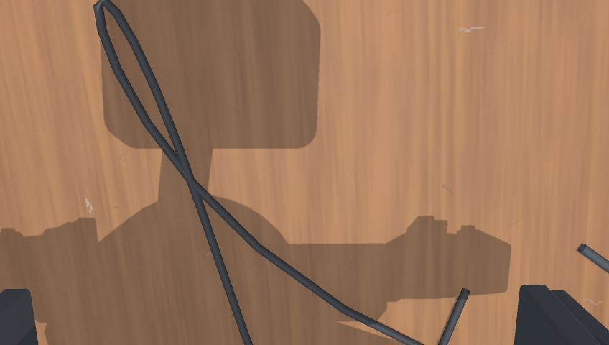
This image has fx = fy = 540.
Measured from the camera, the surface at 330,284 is 19.7 cm away.
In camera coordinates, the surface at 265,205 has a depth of 19.0 cm.
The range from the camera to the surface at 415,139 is 18.3 cm.
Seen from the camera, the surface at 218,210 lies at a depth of 18.7 cm.
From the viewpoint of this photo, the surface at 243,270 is 19.6 cm away.
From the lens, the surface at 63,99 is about 18.1 cm away.
